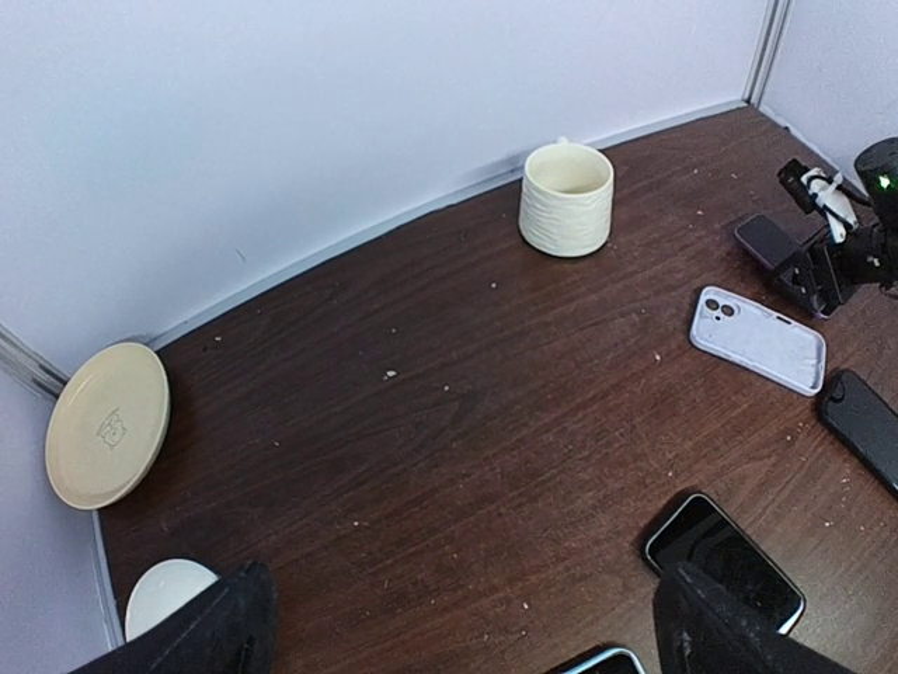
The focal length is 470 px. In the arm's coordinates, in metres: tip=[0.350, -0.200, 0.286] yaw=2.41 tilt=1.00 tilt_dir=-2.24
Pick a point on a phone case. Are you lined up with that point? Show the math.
Phone case: pixel (734, 329)
Going straight down, the gripper lands at: (503, 616)
Offset right in the picture ≈ 0.243 m
Offset up in the picture ≈ 0.244 m
Picture right, in the arm's axes = (cos(yaw), sin(yaw)) = (cos(2.41), sin(2.41)) = (-0.744, 0.668)
Picture up, in the arm's axes = (-sin(yaw), cos(yaw)) = (-0.668, -0.744)
Move = offset right * picture right + offset up * picture up = 0.243 * (-0.744, 0.668) + 0.244 * (-0.668, -0.744) = (-0.344, -0.019) m
New position = tip + move = (0.350, -0.200) + (-0.344, -0.019) = (0.006, -0.219) m
Length of the move = sqrt((-0.344)^2 + (-0.019)^2) = 0.345 m
Lined up (within 0.02 m)? 0.345 >= 0.02, so no
